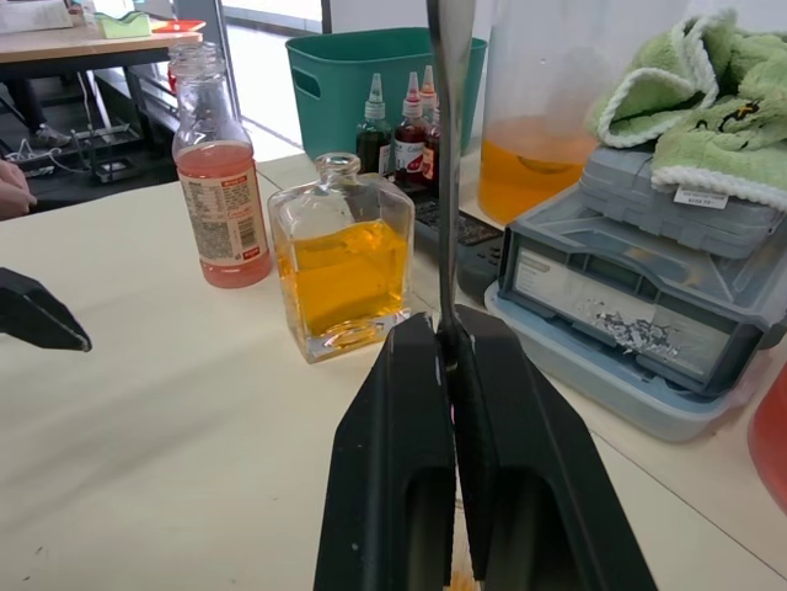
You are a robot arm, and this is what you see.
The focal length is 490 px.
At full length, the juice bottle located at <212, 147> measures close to 19.0cm.
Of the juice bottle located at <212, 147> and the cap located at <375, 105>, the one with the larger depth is the cap.
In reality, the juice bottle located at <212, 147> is 5.9cm wide.
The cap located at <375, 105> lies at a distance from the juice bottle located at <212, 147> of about 20.3cm.
